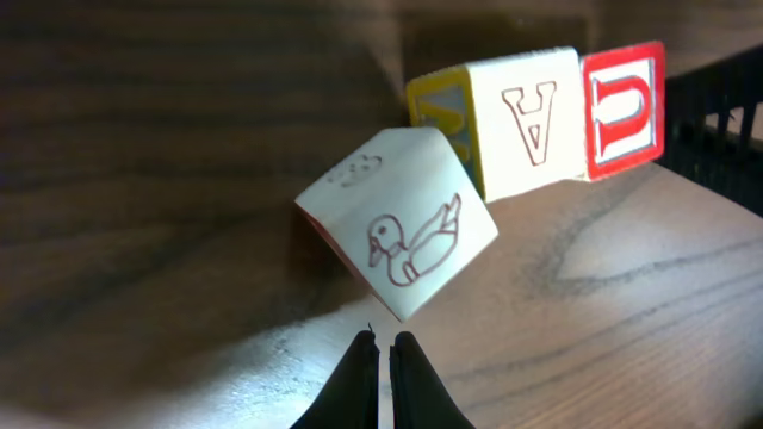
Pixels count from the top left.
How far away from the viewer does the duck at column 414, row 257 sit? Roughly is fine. Approximately 3 in
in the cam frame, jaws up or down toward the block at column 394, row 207 Up
